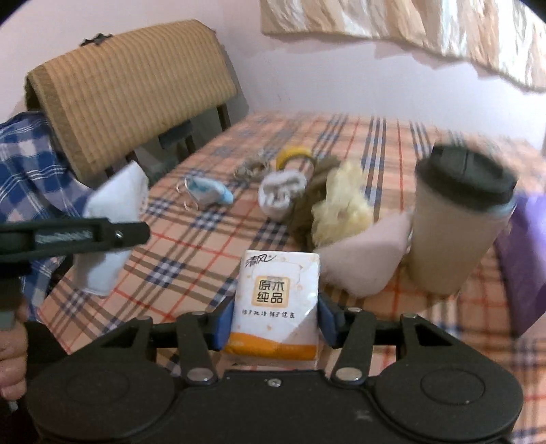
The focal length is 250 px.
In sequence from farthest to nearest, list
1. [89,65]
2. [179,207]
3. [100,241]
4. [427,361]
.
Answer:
[89,65] → [179,207] → [100,241] → [427,361]

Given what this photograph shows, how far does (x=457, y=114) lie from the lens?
0.759 metres

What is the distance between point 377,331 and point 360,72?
1100mm

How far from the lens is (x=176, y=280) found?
26.6 centimetres

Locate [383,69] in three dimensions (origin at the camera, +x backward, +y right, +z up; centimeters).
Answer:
(-79.3, 44.1, 69.1)

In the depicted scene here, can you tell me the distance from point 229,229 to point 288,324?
0.218 meters

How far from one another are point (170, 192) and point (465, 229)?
41.0cm

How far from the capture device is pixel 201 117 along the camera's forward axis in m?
1.285

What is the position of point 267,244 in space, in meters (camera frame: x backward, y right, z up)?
(-0.293, -0.009, -0.006)

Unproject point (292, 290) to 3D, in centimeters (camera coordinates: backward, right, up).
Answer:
(-13.1, 0.9, -2.7)

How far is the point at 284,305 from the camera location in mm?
126

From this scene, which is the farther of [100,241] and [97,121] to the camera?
[97,121]

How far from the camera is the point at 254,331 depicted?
0.120 meters

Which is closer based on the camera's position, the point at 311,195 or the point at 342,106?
the point at 311,195

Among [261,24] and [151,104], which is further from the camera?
[261,24]

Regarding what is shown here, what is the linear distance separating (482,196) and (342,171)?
15.0cm

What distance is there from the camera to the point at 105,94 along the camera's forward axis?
568 mm

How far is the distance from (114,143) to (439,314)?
2.902 feet

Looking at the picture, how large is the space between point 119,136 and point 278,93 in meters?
0.752

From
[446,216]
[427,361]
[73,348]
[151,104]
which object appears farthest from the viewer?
[151,104]

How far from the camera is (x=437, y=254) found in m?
0.172

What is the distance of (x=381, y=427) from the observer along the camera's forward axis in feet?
0.125

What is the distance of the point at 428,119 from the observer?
2.766 ft
